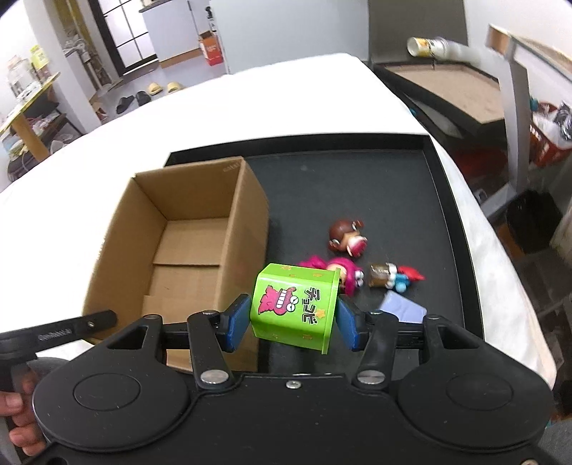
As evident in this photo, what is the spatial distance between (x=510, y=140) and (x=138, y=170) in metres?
0.720

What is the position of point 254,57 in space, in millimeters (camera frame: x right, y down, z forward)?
(-248, -1105, 1357)

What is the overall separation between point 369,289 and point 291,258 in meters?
0.093

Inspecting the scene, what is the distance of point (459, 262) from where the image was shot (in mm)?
262

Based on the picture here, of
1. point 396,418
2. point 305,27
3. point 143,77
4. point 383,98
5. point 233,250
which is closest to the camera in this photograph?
point 396,418

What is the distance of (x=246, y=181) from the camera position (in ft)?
0.792

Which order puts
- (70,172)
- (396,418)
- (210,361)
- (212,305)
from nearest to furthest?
(396,418) → (210,361) → (212,305) → (70,172)

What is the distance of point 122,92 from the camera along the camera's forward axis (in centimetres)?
197.8

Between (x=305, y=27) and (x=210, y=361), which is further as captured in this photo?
(x=305, y=27)

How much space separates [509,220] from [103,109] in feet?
9.375

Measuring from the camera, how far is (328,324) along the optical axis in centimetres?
12.2

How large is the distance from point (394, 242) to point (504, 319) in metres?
0.167

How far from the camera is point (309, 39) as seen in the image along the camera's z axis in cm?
128.5

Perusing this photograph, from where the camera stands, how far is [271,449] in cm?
3.6

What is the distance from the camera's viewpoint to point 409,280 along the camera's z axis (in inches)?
9.91

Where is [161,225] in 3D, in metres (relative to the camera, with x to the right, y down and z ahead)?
(-0.174, -0.015, 0.318)

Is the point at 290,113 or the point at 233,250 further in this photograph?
the point at 290,113

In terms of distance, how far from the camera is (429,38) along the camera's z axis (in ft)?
1.940

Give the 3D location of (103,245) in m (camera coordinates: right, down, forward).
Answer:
(-0.195, 0.008, 0.221)

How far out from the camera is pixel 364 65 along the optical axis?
55.8 centimetres

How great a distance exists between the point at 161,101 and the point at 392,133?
0.618 m

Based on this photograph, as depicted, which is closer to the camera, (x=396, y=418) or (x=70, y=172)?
(x=396, y=418)

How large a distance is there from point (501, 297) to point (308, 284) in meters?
0.256
